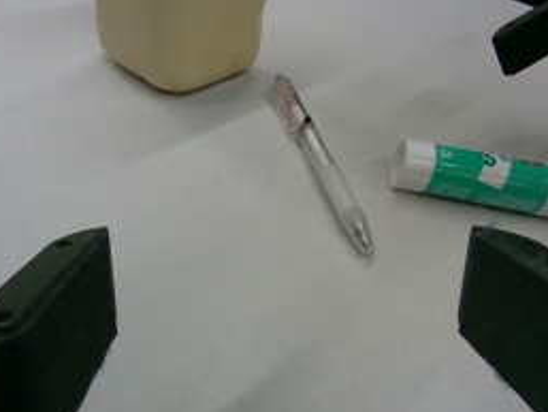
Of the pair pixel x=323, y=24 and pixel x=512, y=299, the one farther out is pixel x=323, y=24.
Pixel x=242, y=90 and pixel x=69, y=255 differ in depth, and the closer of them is pixel x=69, y=255.
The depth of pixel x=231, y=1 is 24.9 cm.
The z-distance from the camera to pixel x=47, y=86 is 26.1 cm.
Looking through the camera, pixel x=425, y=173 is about 22.4 cm away.
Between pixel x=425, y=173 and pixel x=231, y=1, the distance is 13.6 cm.
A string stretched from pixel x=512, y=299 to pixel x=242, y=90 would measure 23.4 cm.
